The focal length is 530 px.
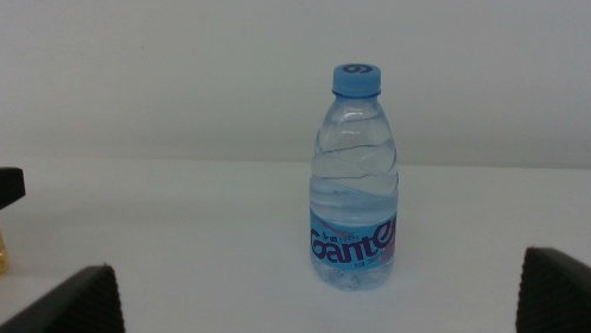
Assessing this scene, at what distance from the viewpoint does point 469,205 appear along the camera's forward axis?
0.515 metres

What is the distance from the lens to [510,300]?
39.2 centimetres

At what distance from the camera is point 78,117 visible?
0.660 m

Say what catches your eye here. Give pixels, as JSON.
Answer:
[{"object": "water bottle", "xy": [355, 177]}]

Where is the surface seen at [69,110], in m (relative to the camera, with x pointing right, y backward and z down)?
(-0.277, -0.657, -0.069)

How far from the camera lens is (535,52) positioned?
585 millimetres

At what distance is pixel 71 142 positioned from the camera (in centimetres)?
67.5

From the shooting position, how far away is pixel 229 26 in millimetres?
601

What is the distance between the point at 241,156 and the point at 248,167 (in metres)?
0.072

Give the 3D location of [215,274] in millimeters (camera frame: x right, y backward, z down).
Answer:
(-63, -422, 85)

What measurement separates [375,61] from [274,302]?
1.053 ft

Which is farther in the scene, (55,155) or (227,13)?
(55,155)

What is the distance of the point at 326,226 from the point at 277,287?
72mm

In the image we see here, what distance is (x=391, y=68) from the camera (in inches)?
23.81

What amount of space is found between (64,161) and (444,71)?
0.440 m

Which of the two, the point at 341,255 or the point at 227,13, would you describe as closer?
the point at 341,255

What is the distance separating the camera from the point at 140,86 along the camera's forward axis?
2.096ft

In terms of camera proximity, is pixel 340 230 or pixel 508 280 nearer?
pixel 340 230
